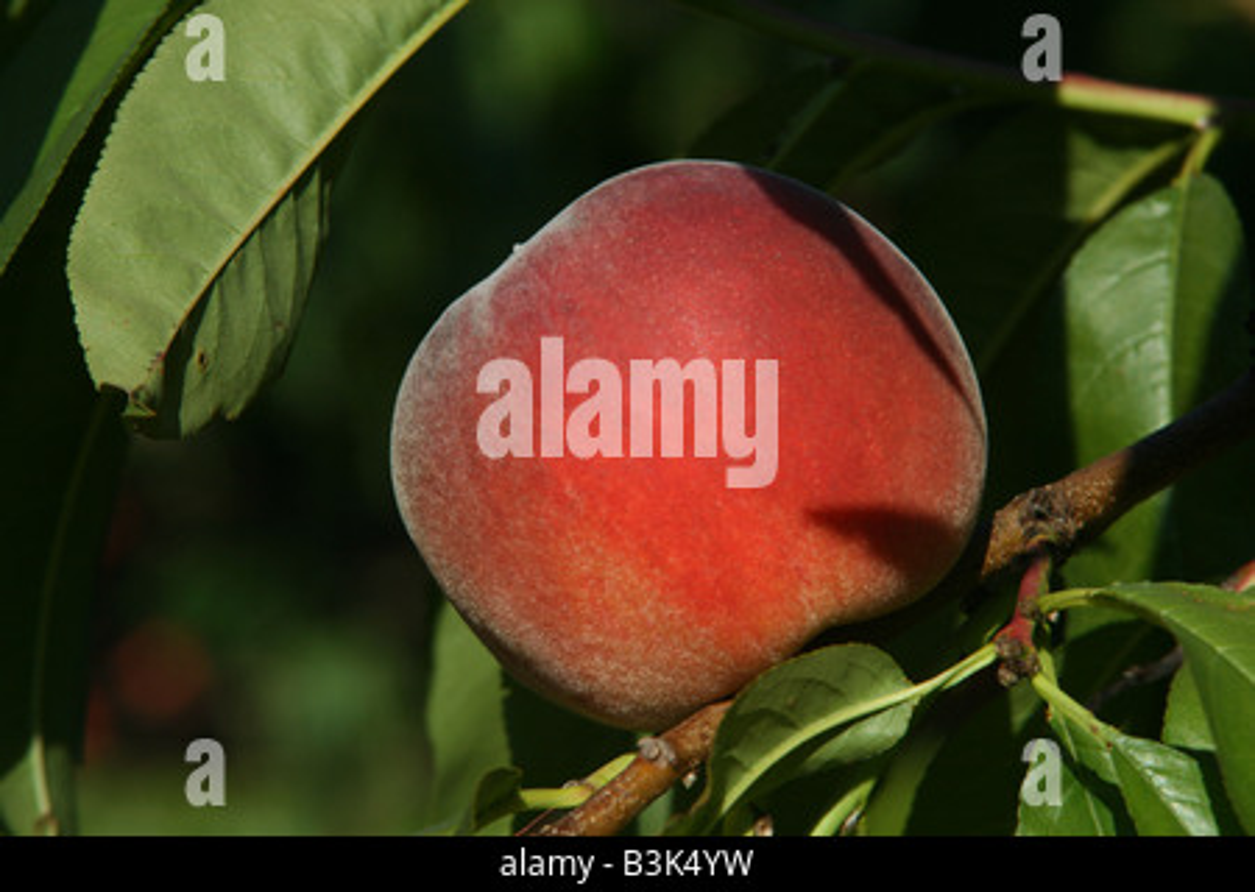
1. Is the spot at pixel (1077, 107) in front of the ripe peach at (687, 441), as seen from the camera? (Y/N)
N
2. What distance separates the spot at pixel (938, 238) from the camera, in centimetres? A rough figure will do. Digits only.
38
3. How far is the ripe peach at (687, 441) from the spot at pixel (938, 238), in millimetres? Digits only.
102
